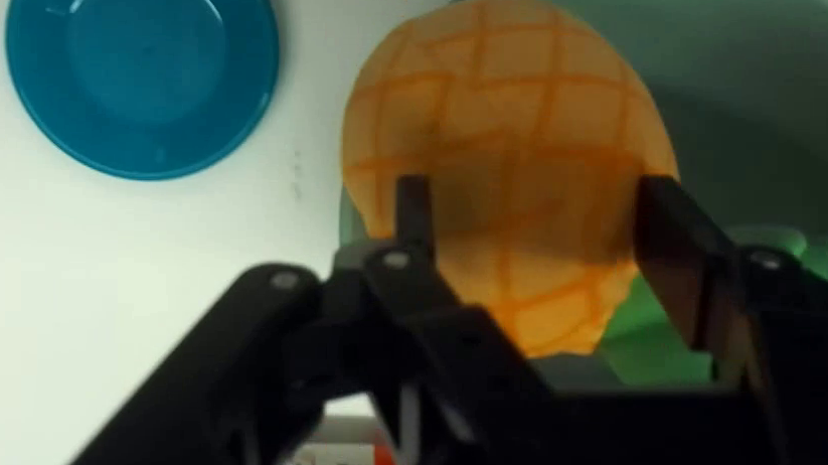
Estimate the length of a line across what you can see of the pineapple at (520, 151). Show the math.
Real size ≈ 7.6 cm
Endpoints: (379, 44), (632, 237)
Size in the image = √((632 - 379)² + (237 - 44)²) = 318 px
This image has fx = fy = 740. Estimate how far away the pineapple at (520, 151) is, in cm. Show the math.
Distance = focal length · real size / size in the image = 740 · 7.6 / 318 = 17.7 cm
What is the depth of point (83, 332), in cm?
28.9
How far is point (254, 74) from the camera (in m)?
0.267
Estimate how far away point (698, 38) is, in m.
0.245
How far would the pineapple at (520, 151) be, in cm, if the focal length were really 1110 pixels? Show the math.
Distance = focal length · real size / size in the image = 1110 · 7.6 / 318 = 26.5 cm
